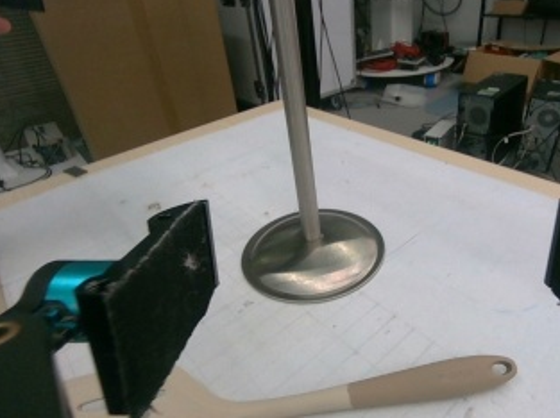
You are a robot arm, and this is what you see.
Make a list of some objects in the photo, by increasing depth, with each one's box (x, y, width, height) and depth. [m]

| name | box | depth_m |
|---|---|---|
| beige spatula | [66, 355, 451, 63] | 0.281 |
| black computer tower | [456, 73, 72, 90] | 1.669 |

